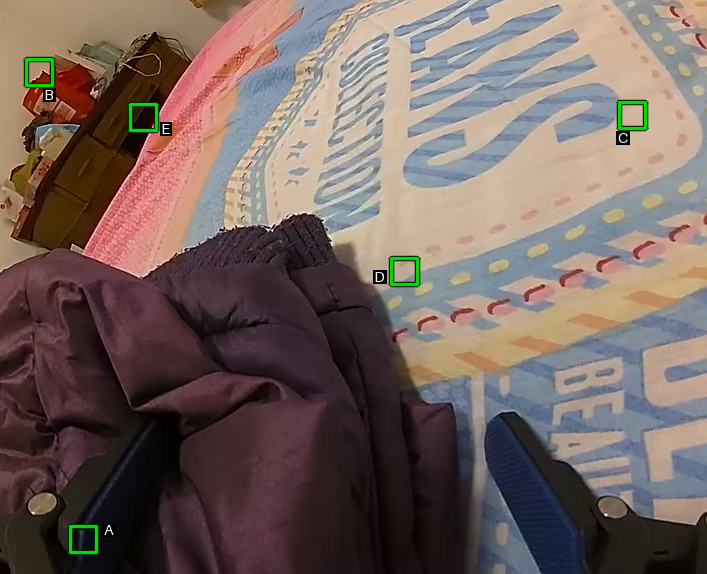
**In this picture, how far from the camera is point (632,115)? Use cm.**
11.6

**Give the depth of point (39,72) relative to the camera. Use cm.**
157.8

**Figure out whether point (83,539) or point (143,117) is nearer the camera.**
point (83,539)

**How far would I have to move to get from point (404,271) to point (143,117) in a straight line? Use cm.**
208.9

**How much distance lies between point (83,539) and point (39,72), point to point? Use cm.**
248.5

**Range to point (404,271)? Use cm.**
16.0

